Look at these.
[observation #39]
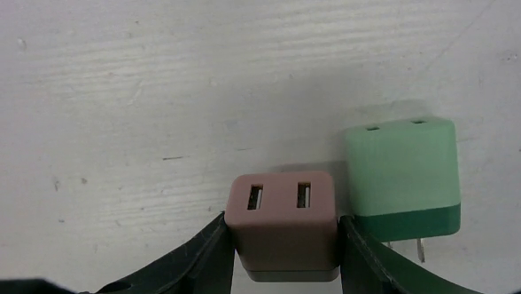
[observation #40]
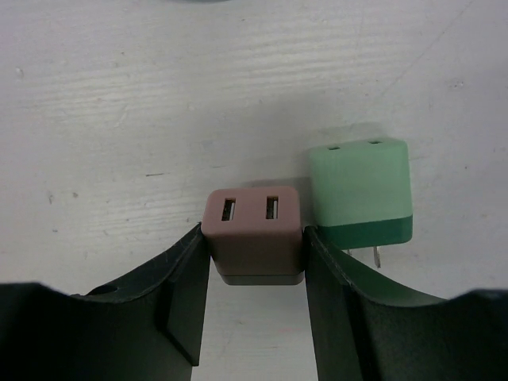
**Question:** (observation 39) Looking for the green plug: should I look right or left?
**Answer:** Right.

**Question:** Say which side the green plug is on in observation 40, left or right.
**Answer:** Right.

